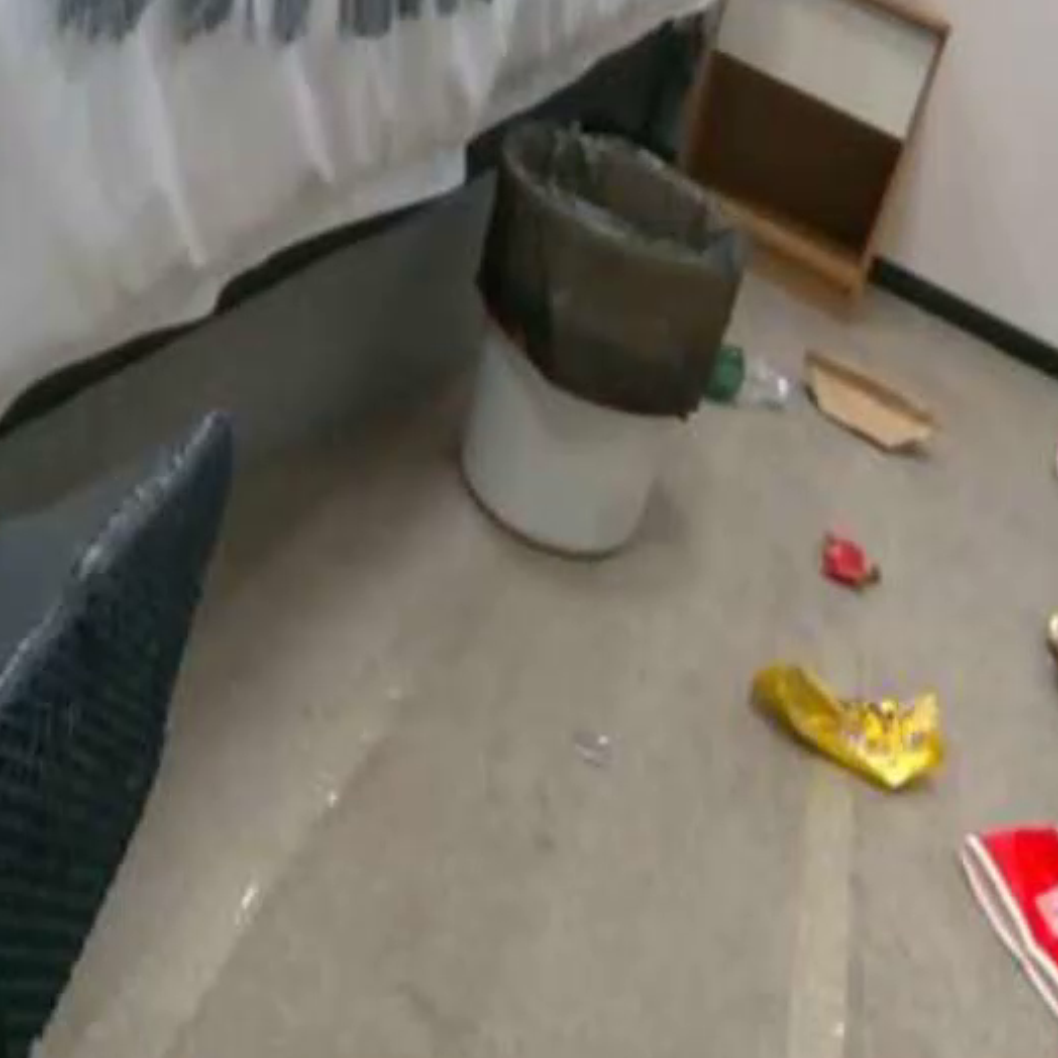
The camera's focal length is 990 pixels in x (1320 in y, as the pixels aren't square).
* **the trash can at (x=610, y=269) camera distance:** 0.840 m.
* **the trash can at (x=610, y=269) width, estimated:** 0.207 m.
